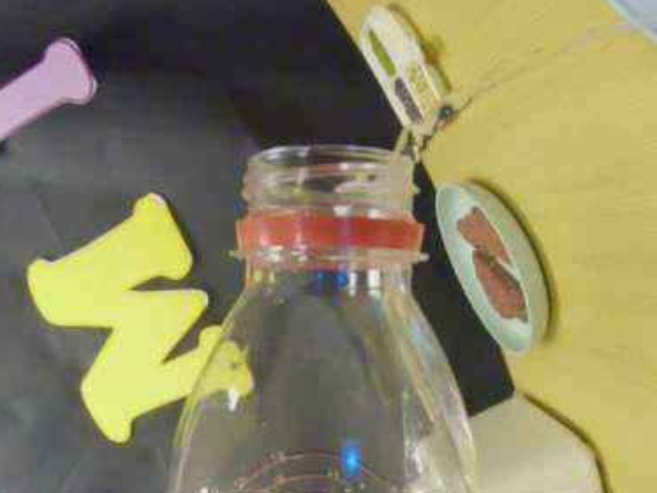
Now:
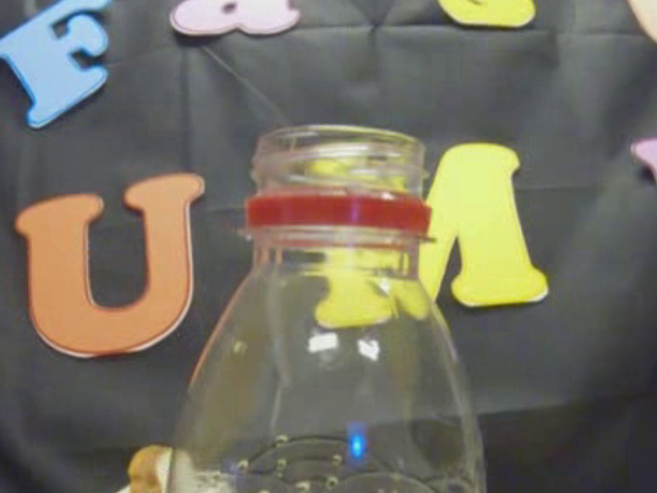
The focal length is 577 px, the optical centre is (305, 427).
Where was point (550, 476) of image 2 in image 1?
hidden
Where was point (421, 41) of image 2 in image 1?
hidden
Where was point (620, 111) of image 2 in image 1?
hidden
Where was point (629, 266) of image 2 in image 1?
hidden
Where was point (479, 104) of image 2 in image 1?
hidden
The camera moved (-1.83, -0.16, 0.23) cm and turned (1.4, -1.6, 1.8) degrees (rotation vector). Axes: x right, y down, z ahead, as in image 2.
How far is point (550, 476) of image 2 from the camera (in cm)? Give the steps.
Same point in image 1: hidden, so can't triangulate
Depth by eye ≈ 75.2 cm
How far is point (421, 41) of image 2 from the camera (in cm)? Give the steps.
Same point in image 1: hidden, so can't triangulate
Depth by eye ≈ 64.7 cm
